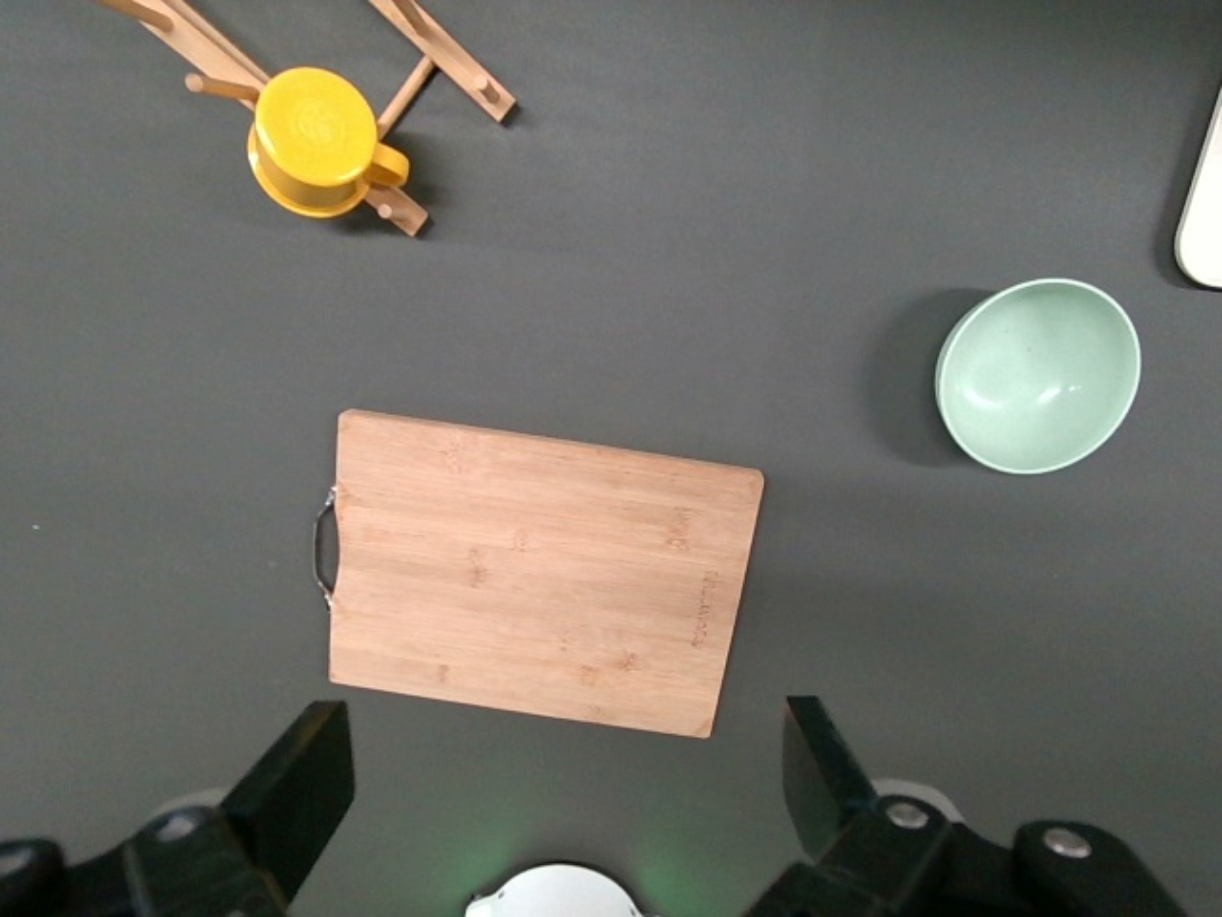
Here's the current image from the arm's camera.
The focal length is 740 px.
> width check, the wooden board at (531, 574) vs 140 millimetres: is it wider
yes
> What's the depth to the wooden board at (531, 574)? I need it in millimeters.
595 millimetres
